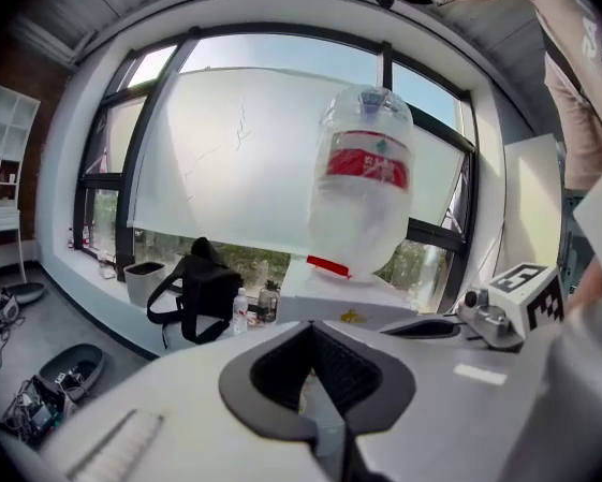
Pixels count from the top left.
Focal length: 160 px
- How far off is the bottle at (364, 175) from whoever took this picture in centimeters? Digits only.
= 28.7
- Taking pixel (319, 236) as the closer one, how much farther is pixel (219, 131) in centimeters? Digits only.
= 54.4
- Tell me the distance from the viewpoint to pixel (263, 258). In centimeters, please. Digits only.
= 104.2
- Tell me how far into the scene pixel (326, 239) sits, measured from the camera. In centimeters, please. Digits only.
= 33.6
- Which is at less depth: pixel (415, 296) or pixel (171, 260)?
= pixel (171, 260)
